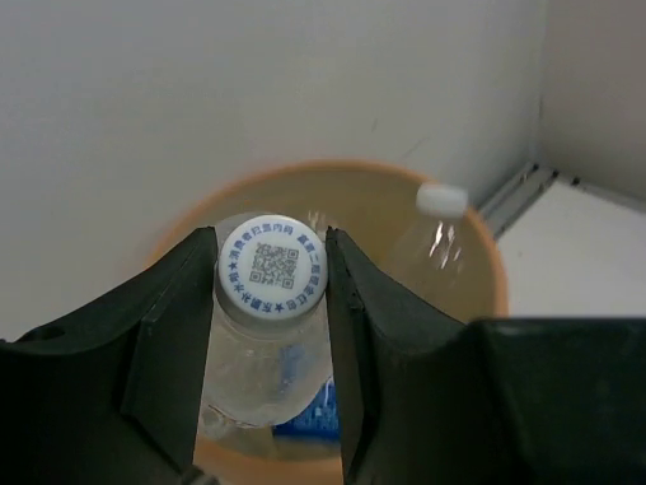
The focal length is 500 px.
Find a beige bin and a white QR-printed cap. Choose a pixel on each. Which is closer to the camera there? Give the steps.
Beige bin: pixel (368, 197), depth ≈ 39.5 cm
White QR-printed cap: pixel (272, 267), depth ≈ 12.9 cm
Depths: 12.9 < 39.5
Answer: white QR-printed cap
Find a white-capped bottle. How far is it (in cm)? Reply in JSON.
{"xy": [427, 259], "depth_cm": 35.8}
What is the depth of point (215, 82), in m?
0.368
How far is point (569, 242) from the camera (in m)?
0.607
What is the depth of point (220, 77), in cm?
36.9
